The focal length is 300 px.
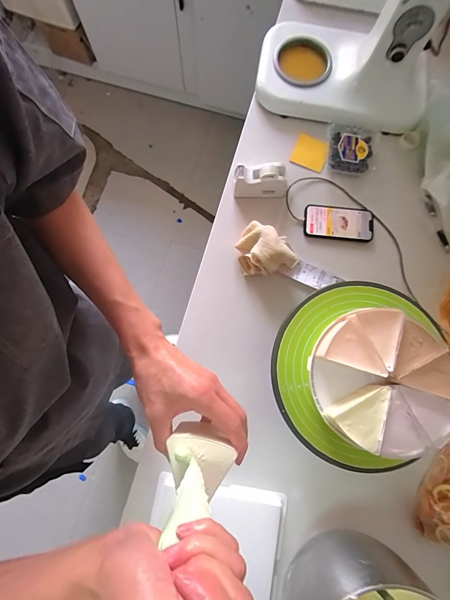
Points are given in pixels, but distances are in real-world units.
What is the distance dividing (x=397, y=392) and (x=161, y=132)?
164.3 centimetres

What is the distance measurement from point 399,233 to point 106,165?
4.579ft

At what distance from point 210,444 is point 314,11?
3.398 feet

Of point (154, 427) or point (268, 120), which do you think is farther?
point (268, 120)

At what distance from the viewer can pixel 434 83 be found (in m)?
0.689

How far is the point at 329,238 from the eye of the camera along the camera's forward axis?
64.9 centimetres

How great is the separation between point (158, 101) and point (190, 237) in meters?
0.737

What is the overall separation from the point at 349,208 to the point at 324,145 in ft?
0.522

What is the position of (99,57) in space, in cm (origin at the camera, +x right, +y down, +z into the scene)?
(-58.1, -112.6, 139.5)

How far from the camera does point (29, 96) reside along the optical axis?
0.241 meters

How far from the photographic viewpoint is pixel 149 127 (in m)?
1.588

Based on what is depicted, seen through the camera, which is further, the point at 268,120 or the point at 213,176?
the point at 213,176

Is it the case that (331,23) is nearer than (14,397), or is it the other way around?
(14,397)

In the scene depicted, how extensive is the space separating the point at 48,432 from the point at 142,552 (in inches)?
9.17

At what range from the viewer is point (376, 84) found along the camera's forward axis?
65.1 centimetres

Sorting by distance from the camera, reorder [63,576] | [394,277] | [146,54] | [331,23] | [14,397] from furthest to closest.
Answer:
[146,54] → [331,23] → [394,277] → [14,397] → [63,576]

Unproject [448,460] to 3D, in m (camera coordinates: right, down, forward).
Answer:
(0.398, 0.286, 0.538)

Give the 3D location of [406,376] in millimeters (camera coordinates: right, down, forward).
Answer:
(256, 108, 424)

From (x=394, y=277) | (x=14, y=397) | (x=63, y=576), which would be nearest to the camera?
(x=63, y=576)

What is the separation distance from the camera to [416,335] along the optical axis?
1.451 ft

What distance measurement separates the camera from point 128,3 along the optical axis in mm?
1172

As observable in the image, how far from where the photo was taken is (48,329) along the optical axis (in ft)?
0.920

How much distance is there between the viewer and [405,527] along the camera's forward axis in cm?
56.1
